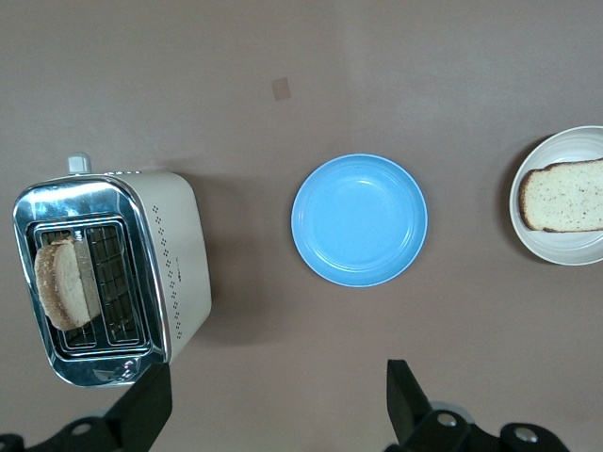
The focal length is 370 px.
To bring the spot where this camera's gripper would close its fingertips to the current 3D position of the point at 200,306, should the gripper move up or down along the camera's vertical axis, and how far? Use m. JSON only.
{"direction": "down", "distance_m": 0.048}

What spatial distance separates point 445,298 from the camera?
576 mm

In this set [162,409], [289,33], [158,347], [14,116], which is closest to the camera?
[162,409]

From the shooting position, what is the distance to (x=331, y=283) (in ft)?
1.910

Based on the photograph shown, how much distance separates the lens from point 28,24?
21.14 inches

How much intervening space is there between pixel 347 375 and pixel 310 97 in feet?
1.471

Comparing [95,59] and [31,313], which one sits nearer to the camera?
[95,59]

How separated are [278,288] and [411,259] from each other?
0.212 meters

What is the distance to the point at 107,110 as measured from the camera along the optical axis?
55.2 cm

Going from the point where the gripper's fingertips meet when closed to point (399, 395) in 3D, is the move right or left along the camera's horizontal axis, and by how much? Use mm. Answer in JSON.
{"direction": "right", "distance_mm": 44}

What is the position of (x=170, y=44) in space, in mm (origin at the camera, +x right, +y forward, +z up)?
(-197, 531, 272)

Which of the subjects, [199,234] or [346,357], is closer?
[199,234]

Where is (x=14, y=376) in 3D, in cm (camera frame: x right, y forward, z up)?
(-51.5, 64.4, -26.0)

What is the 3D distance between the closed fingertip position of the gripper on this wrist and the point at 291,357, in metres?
0.469

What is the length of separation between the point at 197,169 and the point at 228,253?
0.140 m

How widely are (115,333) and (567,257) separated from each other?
2.061ft

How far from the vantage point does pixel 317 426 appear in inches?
24.80

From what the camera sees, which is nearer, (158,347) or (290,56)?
(158,347)

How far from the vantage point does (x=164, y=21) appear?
0.526 metres

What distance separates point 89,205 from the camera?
1.275 feet

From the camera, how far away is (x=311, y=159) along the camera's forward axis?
549mm

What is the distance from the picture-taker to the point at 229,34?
0.524 meters

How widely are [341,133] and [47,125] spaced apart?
455 millimetres

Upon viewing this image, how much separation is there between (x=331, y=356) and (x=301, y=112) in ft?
1.285

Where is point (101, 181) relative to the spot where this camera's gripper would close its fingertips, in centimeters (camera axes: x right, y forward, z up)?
(-20.6, 22.2, 11.4)

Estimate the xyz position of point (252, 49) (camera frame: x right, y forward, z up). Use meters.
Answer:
(-0.076, 0.526, 0.262)

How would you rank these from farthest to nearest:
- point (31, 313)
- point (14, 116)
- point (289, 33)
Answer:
point (31, 313)
point (14, 116)
point (289, 33)
